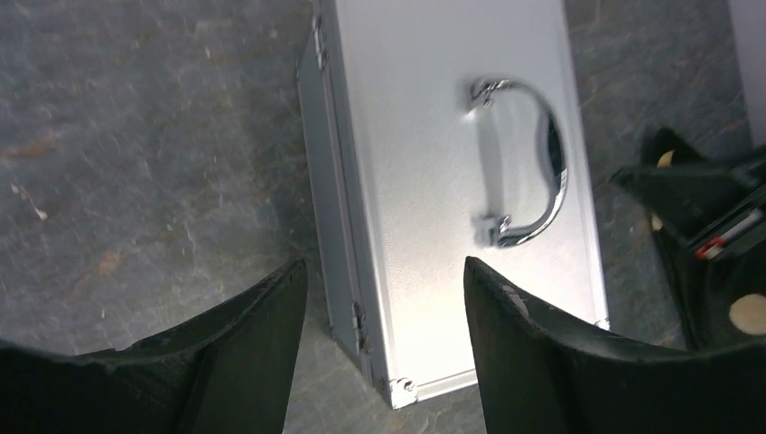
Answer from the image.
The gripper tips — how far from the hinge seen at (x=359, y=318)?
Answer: 9.3cm
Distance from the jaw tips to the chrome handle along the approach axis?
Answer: 5.4cm
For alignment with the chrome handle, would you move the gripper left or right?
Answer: right
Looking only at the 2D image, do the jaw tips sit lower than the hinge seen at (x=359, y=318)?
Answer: no
